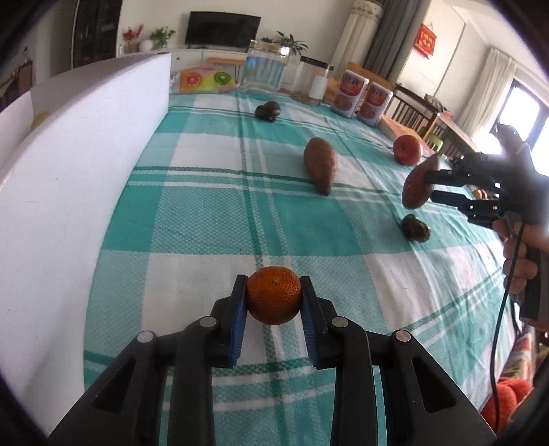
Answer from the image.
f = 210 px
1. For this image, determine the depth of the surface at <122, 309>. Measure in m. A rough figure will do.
approx. 0.10 metres
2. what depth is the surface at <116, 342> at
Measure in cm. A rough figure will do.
approx. 9 centimetres
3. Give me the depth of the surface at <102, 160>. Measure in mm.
approx. 110 millimetres
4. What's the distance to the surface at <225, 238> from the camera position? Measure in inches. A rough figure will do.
approx. 6 inches
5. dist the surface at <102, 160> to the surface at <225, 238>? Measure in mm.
approx. 114 millimetres
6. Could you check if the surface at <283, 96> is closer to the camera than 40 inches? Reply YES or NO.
YES
